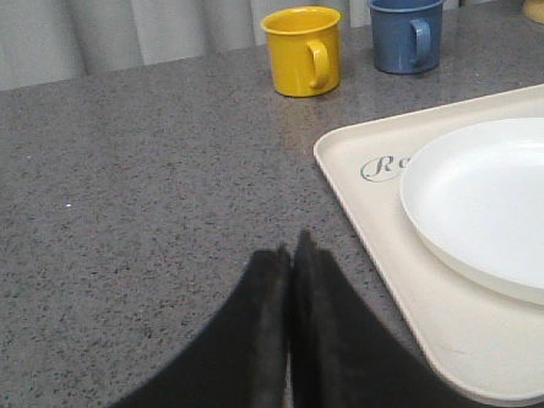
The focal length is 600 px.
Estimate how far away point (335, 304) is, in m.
0.10
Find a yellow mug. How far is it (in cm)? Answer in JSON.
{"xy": [303, 39], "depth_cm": 55.6}
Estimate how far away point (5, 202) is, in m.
0.48
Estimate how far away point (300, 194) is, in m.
0.44
